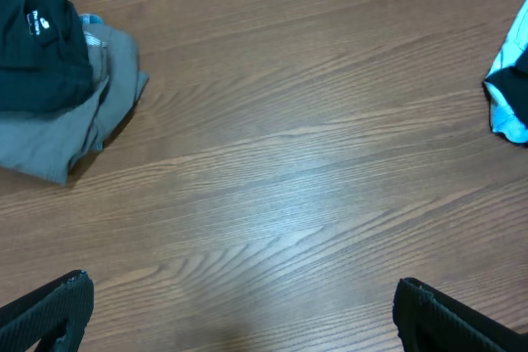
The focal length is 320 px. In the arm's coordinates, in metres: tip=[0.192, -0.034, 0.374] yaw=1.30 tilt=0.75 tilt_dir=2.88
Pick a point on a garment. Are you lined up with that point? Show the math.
Garment: pixel (34, 143)
Spot straight below the gripper: (247, 275)
Offset right in the picture ≈ -0.291 m
Offset up in the picture ≈ 0.171 m
Picture right, in the arm's axes = (cos(yaw), sin(yaw)) = (cos(1.30), sin(1.30)) = (0.267, 0.964)
Picture up, in the arm's axes = (-sin(yaw), cos(yaw)) = (-0.964, 0.267)
Move = offset right × picture right + offset up × picture up = -0.291 × (0.267, 0.964) + 0.171 × (-0.964, 0.267) = (-0.243, -0.235) m
New position = tip + move = (0.192, -0.034) + (-0.243, -0.235) = (-0.051, -0.269) m
Distance to move = √((-0.243)² + (-0.235)²) = 0.338 m
Lined up (within 0.02 m)? 0.338 ≥ 0.02, so no
